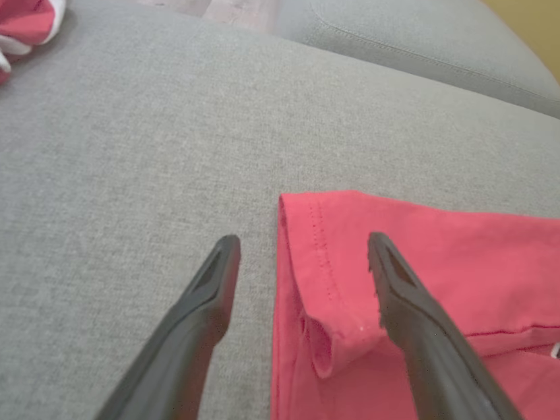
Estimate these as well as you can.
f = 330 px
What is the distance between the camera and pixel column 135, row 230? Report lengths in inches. 6.0 in.
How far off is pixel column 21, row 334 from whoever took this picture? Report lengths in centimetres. 12.0 cm.
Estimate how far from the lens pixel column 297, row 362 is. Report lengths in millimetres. 126 mm.
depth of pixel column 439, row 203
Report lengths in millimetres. 203 mm.
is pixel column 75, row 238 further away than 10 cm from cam Yes.
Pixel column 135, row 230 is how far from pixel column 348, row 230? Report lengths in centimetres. 10.0 cm.
